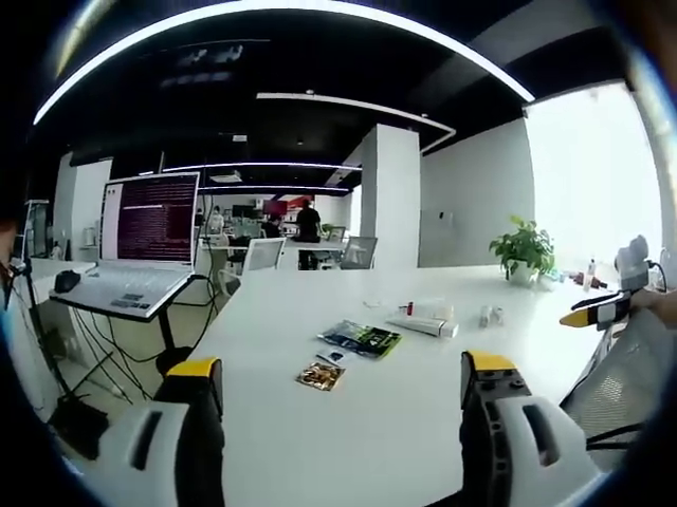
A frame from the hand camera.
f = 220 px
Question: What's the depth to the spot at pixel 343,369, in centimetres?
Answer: 35.2 centimetres or so.

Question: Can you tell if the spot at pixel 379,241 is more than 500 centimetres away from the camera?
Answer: No.

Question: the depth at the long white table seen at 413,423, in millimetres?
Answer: The long white table seen at 413,423 sits about 218 millimetres away.

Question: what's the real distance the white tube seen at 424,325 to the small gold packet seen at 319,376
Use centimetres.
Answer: Best guess: 28.4 centimetres.

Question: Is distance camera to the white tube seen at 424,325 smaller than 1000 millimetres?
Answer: Yes.

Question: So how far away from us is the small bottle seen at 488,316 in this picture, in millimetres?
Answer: 494 millimetres or so.

